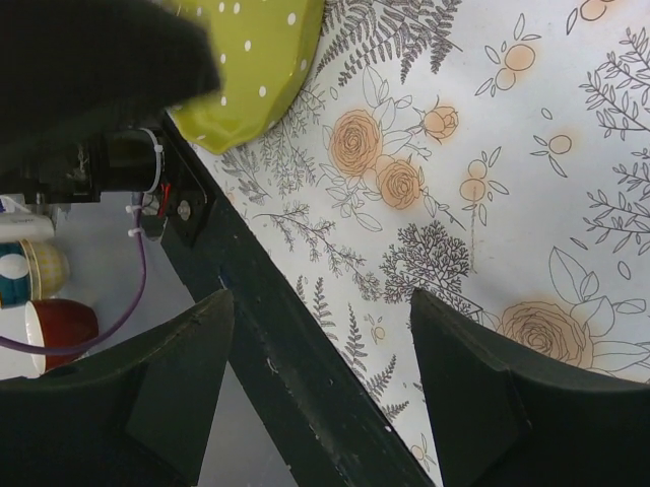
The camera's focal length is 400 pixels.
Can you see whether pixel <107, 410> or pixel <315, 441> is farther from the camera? pixel <315, 441>
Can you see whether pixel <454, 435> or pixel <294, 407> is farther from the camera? pixel <294, 407>
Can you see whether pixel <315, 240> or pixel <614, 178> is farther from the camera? pixel <315, 240>
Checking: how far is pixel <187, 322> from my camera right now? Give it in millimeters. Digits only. 108
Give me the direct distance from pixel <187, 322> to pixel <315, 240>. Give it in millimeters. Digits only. 171
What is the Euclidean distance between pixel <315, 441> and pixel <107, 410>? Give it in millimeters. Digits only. 262
